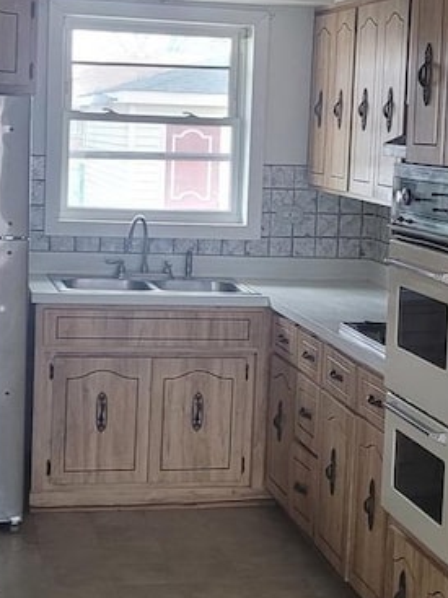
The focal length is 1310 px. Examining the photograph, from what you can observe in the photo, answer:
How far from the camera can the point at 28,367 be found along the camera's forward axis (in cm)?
532

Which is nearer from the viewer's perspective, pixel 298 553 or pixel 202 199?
pixel 298 553

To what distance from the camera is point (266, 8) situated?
5.85m

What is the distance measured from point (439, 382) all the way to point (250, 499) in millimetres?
2287

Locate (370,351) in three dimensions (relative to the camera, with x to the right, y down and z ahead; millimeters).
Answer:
(477, 169, 4270)

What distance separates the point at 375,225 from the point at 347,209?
151 mm

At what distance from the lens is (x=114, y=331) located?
524cm

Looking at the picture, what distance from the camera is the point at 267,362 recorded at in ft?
17.8

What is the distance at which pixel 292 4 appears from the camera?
18.7 ft

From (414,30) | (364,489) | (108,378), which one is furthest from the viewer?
(108,378)

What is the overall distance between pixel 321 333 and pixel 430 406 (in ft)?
4.37

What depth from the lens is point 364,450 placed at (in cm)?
429

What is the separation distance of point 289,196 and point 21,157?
1466mm

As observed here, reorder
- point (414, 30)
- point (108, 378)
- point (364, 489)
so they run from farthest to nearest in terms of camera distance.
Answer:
1. point (108, 378)
2. point (364, 489)
3. point (414, 30)

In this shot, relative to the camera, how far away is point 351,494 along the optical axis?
4408 millimetres

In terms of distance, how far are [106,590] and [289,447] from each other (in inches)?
40.4

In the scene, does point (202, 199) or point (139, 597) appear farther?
point (202, 199)

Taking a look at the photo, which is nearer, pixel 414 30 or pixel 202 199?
pixel 414 30

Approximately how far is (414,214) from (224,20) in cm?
256

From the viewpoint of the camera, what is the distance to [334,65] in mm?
5533

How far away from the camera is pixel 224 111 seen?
599 cm

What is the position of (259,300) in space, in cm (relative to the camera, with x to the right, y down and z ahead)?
(15, 1, 539)

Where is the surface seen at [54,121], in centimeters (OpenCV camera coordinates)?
(-74, -78, 574)
